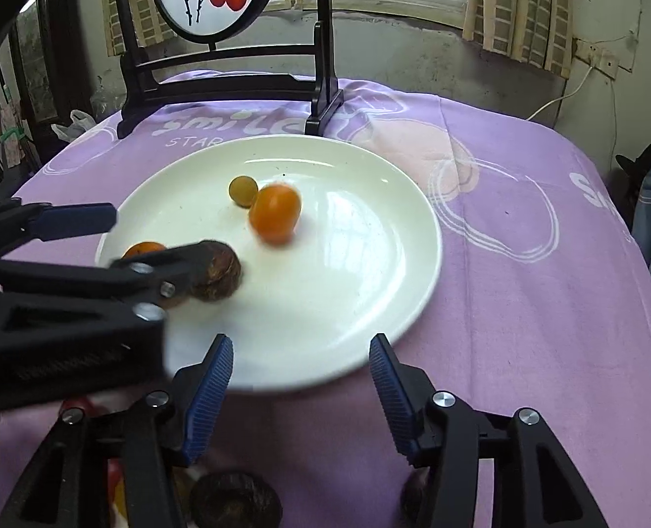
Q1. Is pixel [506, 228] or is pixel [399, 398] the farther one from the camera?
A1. Pixel [506, 228]

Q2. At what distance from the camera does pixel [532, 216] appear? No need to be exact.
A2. 0.25 m

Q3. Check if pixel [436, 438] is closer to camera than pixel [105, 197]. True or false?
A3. True

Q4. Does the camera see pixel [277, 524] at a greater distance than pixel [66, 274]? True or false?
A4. True

